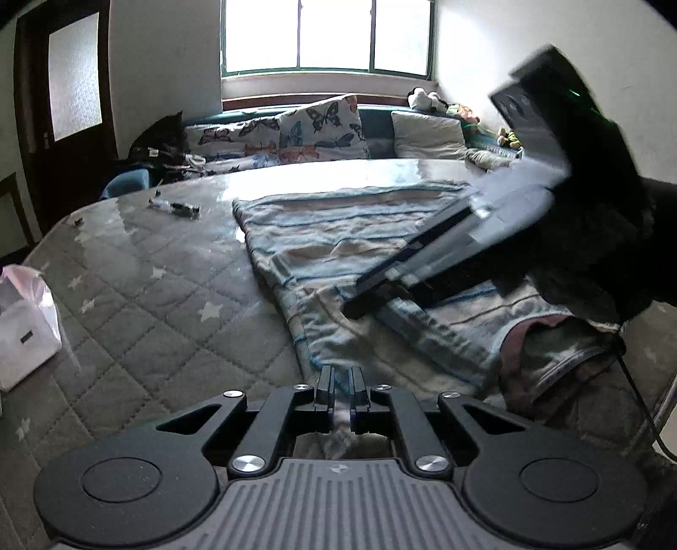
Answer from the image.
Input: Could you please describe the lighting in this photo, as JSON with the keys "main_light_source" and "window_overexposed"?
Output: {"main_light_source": "window", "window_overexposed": true}
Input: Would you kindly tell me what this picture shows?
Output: A dark gripper in the foreground faces a striped cloth lying on a grey quilted surface, with another gripper-like device reaching in from the right and cushions and a bright window in the background.
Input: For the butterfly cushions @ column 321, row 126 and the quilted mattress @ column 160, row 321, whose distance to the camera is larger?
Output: butterfly cushions
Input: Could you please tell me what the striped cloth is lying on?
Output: The striped cloth is lying on the grey quilted surface with a star pattern.
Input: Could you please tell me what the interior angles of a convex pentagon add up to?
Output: They add up to 540 degrees.
